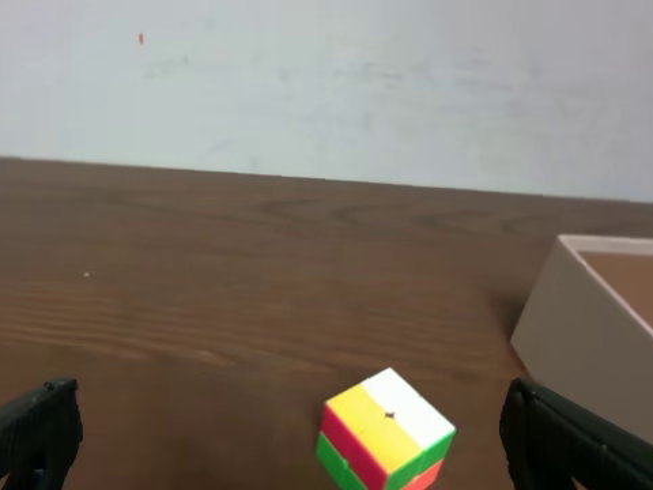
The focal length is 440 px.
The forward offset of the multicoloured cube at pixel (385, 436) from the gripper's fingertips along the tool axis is 8.4 centimetres.
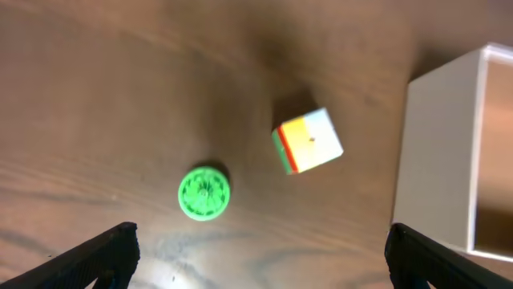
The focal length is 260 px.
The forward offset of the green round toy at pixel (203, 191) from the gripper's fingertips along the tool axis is 14.0 centimetres.
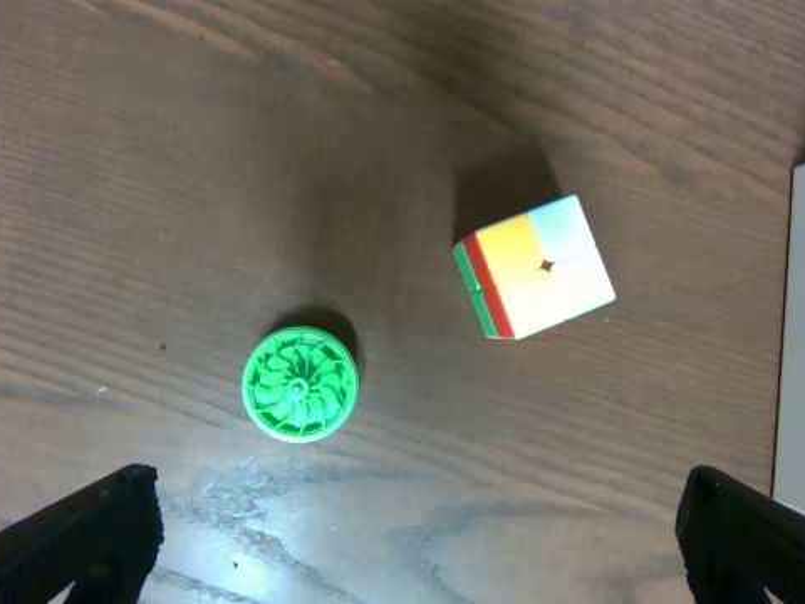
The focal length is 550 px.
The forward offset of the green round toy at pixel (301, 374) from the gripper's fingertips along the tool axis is 13.3 centimetres.
